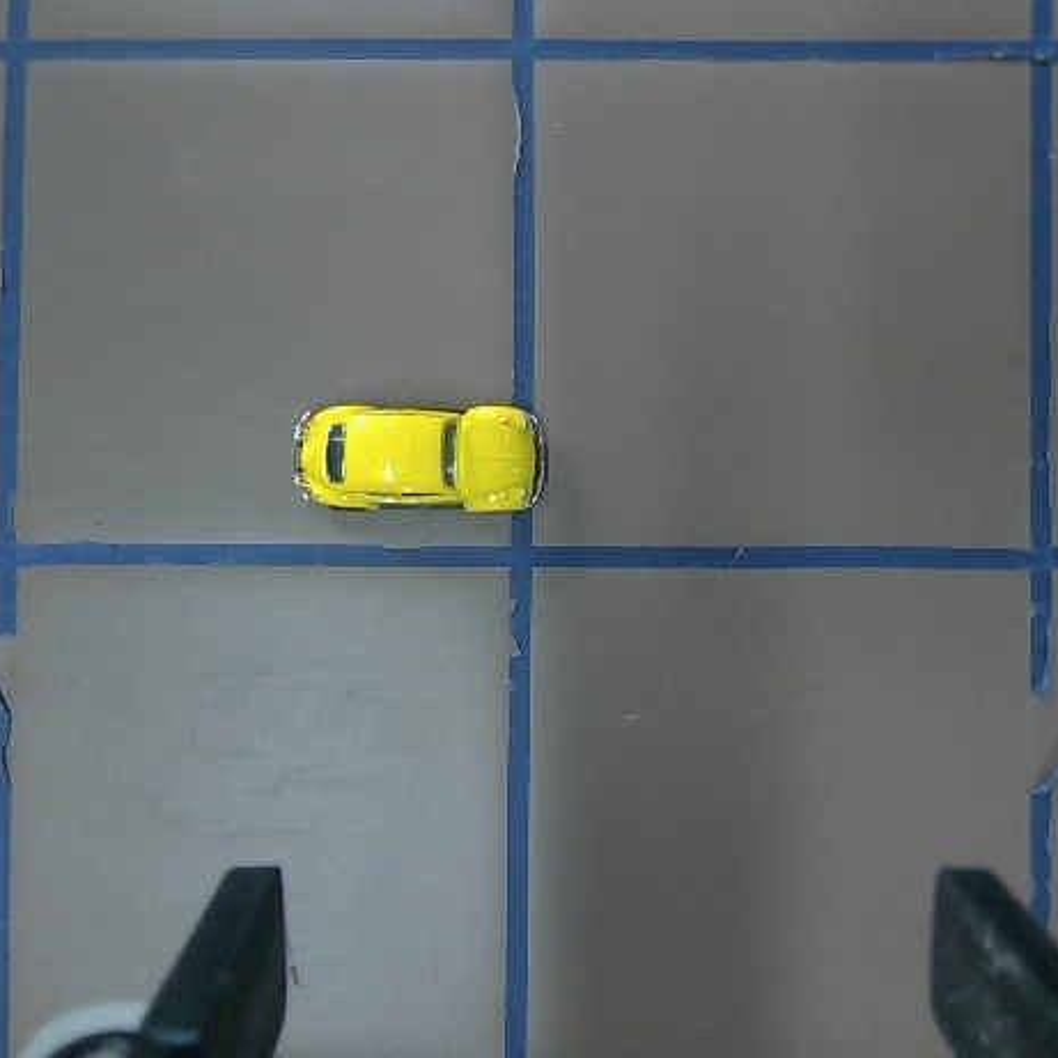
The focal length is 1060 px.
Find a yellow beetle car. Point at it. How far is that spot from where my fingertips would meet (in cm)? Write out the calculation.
Where the fingertips would meet: at (600, 892), depth ~ 16.0 cm
Yellow beetle car: at (361, 460), depth ~ 45.9 cm
Ahead = object depth - fingertip depth = 45.9 - 16.0 = 29.9 cm
Right of the fingertips ~ -8.1 cm
Down from the fingertips ~ -7.8 cm
Straight-line distance = sqrt(ahead**2 + right**2 + down**2) = sqrt(29.9**2 + (-8.1)**2 + (-7.8)**2) = 31.9 cm
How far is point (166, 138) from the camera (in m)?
0.496
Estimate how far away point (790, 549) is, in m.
0.491
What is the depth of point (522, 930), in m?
0.488
